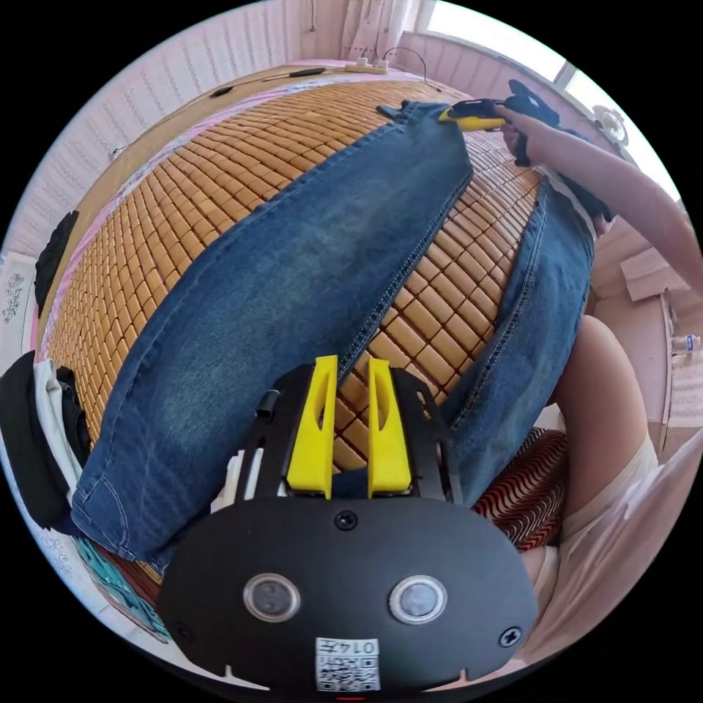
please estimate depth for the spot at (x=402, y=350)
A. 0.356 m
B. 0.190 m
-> B.
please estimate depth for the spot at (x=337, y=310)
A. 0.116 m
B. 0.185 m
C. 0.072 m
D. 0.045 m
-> B.
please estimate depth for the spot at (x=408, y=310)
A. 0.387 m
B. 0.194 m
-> B.
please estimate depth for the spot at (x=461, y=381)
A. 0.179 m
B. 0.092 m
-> A.
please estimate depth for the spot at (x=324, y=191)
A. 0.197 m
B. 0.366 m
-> A.
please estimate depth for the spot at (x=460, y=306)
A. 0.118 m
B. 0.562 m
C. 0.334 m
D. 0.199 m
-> D.
